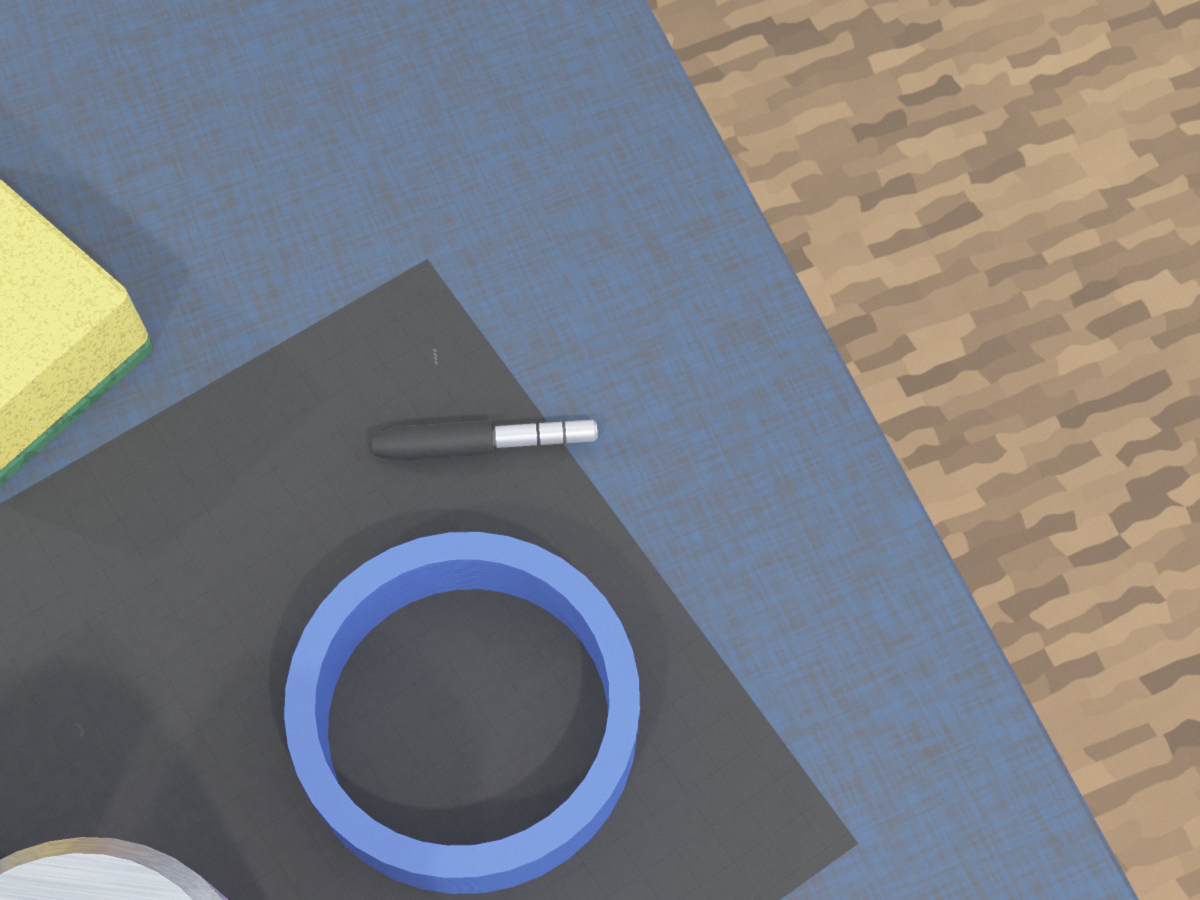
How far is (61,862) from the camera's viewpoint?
0.337 meters

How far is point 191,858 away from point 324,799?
0.150 feet

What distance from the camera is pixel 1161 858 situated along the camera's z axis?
1148mm

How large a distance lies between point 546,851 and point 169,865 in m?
0.113

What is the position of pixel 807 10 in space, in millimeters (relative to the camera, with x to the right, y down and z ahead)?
(175, -370, 1432)

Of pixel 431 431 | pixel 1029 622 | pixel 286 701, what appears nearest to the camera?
pixel 286 701

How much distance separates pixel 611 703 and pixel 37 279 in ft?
0.655

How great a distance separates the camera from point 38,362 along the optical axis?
466 mm

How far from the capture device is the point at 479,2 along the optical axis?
0.559 m

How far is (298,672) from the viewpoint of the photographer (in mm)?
442

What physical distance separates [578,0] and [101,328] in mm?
194

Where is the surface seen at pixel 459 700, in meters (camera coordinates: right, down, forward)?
(-0.038, 0.068, 0.464)

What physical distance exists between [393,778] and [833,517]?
14.3cm

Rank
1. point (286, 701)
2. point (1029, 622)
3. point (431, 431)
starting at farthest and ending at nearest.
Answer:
point (1029, 622), point (431, 431), point (286, 701)

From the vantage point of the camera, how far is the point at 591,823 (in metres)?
0.431

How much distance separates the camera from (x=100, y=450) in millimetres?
493

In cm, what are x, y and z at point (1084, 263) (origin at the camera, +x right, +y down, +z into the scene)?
(38.0, -14.6, 133.5)

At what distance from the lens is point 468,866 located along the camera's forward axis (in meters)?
0.422

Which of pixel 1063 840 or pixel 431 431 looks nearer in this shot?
pixel 1063 840

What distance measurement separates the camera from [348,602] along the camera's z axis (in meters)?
0.449

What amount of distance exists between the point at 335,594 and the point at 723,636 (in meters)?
0.107

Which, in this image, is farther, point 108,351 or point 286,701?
point 108,351

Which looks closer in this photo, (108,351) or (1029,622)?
(108,351)
